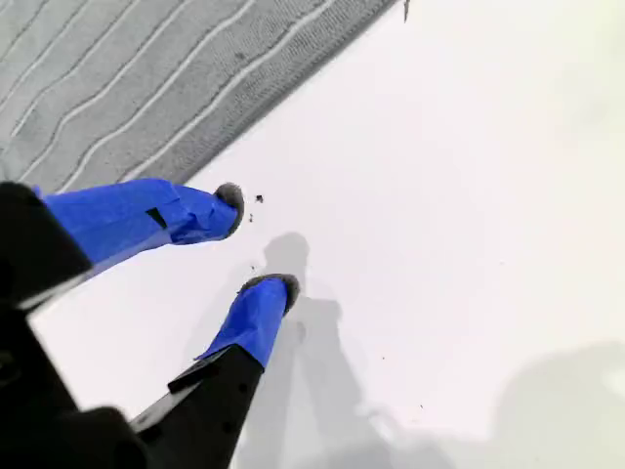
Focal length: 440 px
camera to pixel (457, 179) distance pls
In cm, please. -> 14.2
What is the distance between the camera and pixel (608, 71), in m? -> 0.124
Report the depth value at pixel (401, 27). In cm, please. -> 15.5
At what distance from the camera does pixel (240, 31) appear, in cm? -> 19.2
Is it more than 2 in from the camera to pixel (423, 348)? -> Yes.
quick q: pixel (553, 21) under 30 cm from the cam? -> Yes.
